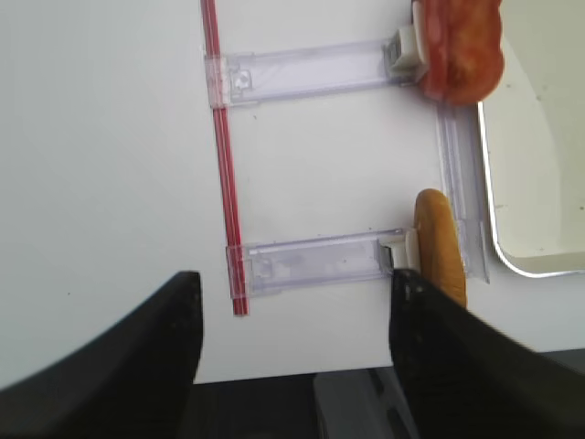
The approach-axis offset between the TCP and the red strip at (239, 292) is 18 centimeters.
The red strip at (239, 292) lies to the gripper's left.
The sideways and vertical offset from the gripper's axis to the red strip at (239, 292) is 4 centimeters to the left and 12 centimeters down.
